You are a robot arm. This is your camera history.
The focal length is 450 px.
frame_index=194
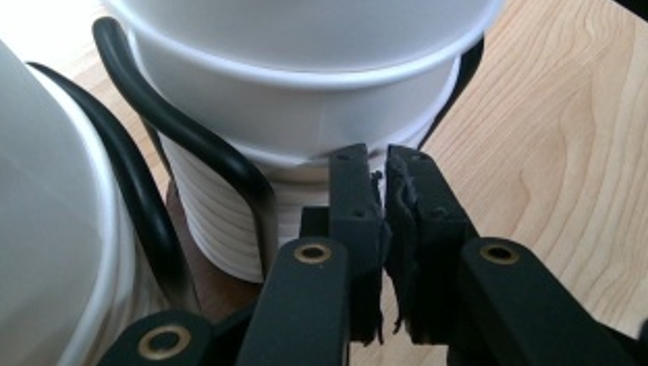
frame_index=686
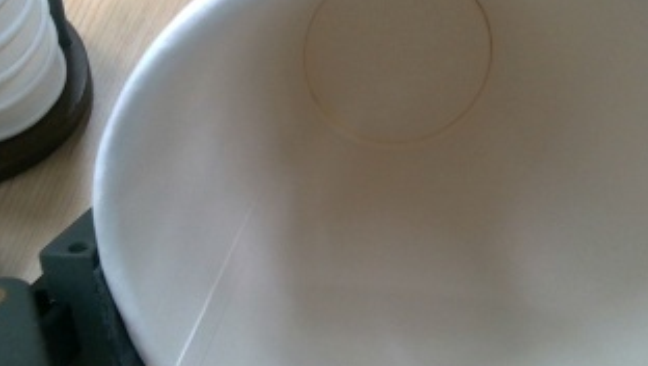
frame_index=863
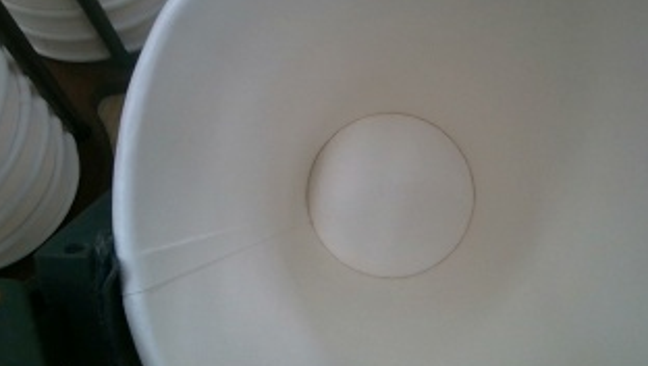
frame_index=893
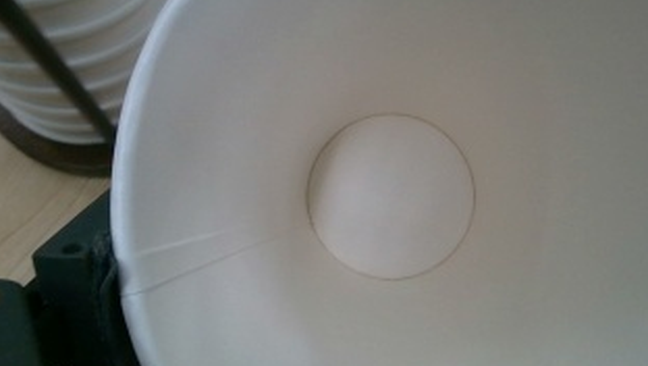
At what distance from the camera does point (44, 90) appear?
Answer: 149mm
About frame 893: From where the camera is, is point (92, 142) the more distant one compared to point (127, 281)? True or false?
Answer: true
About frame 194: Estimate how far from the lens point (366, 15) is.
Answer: 78mm
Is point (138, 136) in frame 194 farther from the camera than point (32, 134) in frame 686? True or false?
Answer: true
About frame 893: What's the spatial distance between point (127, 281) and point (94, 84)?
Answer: 103mm
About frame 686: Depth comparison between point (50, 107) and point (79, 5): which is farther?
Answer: point (79, 5)
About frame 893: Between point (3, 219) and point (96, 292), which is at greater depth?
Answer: point (3, 219)
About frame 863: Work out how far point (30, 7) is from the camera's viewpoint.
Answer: 167mm
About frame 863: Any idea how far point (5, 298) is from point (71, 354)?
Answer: 13mm
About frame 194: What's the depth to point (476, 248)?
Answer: 73mm
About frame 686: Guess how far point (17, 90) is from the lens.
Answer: 170mm
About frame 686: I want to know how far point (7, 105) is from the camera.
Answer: 170mm
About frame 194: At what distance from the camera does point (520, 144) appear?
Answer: 271mm
